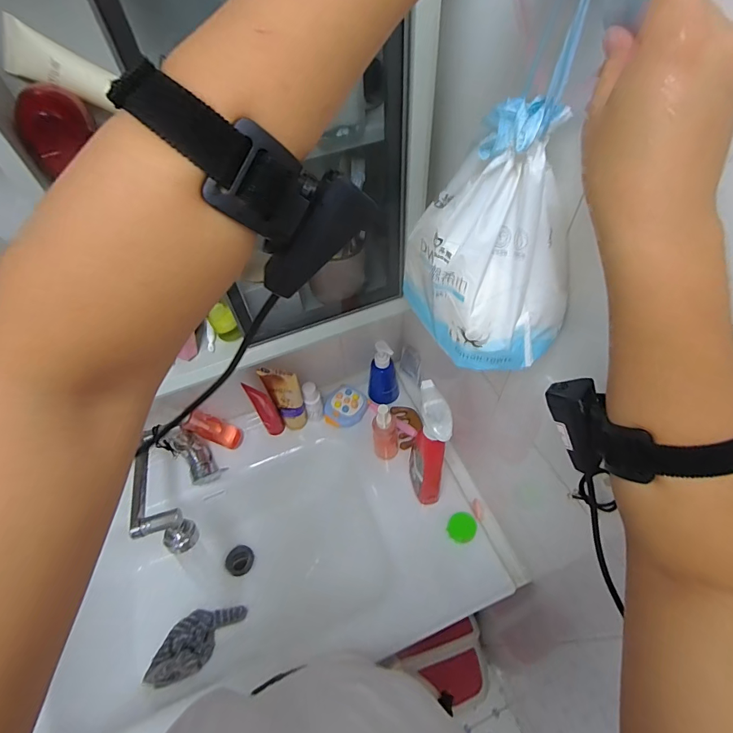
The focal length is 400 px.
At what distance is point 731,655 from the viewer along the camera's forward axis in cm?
21.4

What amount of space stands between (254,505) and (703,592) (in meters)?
0.746

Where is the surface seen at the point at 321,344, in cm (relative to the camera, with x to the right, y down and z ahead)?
(-9.6, -4.8, 85.3)

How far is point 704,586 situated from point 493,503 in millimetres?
534

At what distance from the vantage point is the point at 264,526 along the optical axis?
0.819m

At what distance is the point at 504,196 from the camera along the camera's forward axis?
11.77 inches

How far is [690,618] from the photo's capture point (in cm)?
23.1

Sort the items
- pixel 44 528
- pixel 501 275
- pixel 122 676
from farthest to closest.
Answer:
1. pixel 122 676
2. pixel 501 275
3. pixel 44 528

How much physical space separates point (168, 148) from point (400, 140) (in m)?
0.331

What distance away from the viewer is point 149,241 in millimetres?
152

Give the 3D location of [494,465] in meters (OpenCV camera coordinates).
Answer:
(0.243, 0.187, 0.758)

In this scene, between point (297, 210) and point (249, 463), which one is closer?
point (297, 210)

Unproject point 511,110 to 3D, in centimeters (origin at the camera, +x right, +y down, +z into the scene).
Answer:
(9.9, -17.4, 27.3)

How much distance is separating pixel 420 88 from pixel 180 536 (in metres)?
0.654

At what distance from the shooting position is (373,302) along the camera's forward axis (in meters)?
0.603

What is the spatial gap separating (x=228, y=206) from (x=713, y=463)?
285mm

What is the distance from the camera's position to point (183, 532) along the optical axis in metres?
0.603

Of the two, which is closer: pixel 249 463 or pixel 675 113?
pixel 675 113

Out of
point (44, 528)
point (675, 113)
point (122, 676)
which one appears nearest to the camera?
point (44, 528)

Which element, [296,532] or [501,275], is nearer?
[501,275]

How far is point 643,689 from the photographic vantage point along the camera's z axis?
0.768ft

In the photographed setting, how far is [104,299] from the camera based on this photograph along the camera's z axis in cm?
15.0

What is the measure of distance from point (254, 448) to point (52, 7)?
26.94 inches
